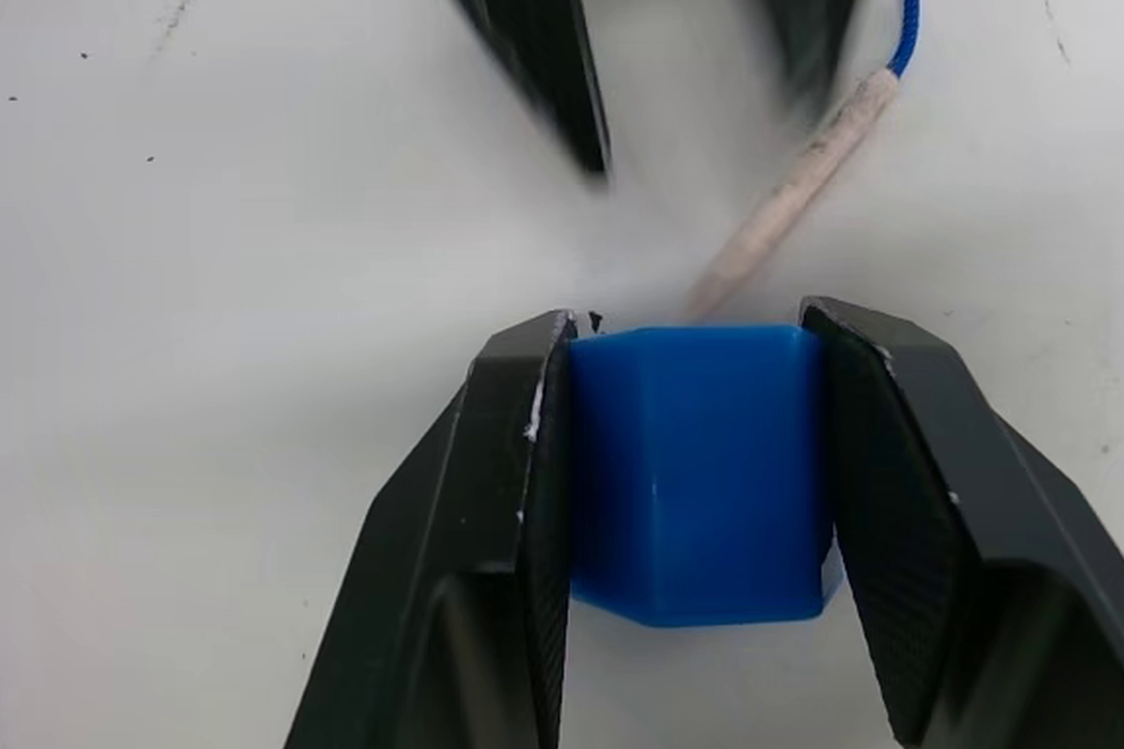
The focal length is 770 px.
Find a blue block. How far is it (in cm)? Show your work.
Pixel: (698, 494)
Edges: (695, 330), (701, 625)
Size in pixels = √((701 − 695)² + (625 − 330)²) = 295 px
Physical size ≈ 2.9 cm
Distance = focal length × physical size ÷ size in pixels = 770 × 2.9 ÷ 295 = 7.6 cm
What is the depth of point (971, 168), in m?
0.108
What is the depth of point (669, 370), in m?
0.078
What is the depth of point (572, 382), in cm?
8.8
